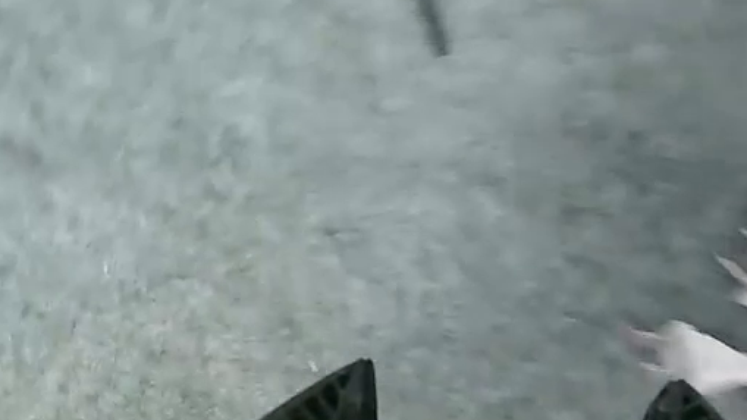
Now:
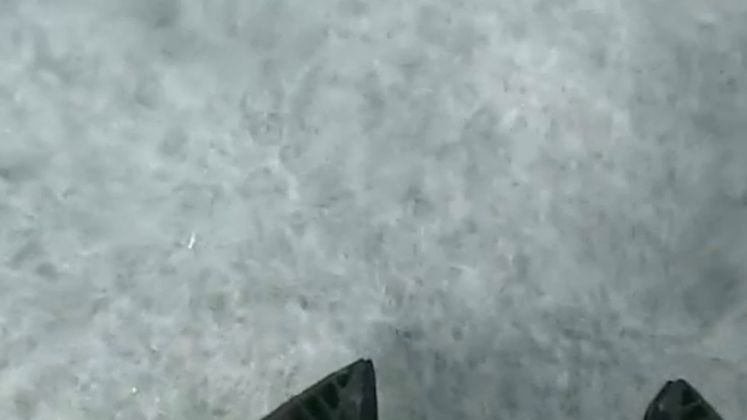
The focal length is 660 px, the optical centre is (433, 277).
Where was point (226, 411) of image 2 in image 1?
[173, 353]
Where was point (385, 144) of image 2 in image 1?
[190, 172]
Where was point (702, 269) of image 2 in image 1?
[404, 165]
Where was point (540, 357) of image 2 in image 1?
[332, 255]
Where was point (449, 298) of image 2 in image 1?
[266, 243]
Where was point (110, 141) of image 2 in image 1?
[47, 234]
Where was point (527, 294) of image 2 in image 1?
[308, 222]
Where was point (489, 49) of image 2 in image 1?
[224, 93]
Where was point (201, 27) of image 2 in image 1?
[64, 152]
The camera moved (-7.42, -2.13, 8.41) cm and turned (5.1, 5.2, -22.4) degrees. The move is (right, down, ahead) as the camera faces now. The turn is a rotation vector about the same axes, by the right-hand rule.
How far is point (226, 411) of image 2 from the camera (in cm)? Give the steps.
Same point in image 1: (173, 353)
Lens distortion: small
Without the rotation = (173, 353) rotated by (-5.1, -5.2, 22.4) degrees = (79, 293)
Shift in x = 79 - 226 = -147 px
Pixels from centre = 79 - 433 = -354 px
Depth = (focal length × move right - pixels from centre × move ahead) / shift = (660 × (-7.42) - (-354) × 8.41) / (-147) = (-4897.2 - (-2977.14)) / (-147) = -1920.06 / (-147) = 13.1 cm
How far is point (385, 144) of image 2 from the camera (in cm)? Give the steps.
Same point in image 1: (190, 172)
Lens distortion: small
Without the rotation = (190, 172) rotated by (-5.1, -5.2, 22.4) degrees = (175, 130)
Shift in x = 175 - 385 = -210 px
Pixels from centre = 175 - 433 = -258 px
Depth = (focal length × move right - pixels from centre × move ahead) / shift = (660 × (-7.42) - (-258) × 8.41) / (-210) = (-4897.2 - (-2169.78)) / (-210) = -2727.42 / (-210) = 13.0 cm
